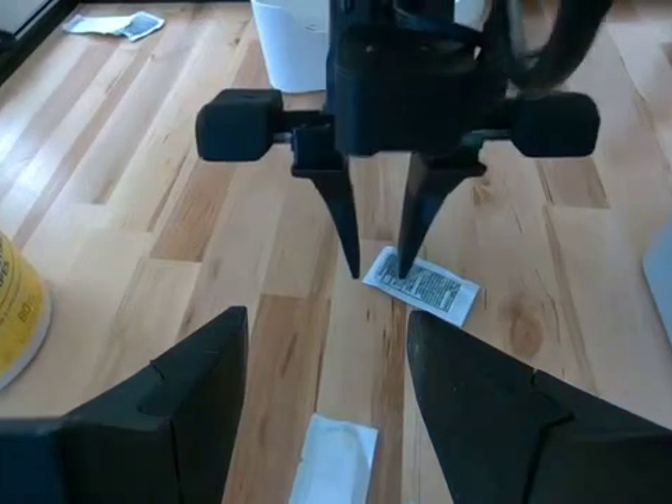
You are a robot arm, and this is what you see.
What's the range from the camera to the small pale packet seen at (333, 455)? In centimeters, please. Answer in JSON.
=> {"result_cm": 22.0}
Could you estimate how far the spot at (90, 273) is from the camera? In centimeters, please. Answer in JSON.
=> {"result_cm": 28.9}
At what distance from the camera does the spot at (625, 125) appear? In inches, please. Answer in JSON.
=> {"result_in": 14.6}
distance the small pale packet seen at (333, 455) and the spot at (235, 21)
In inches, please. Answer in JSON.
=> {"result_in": 18.5}
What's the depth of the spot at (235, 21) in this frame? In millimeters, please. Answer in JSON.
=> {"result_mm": 503}
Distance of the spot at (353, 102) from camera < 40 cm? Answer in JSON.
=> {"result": true}
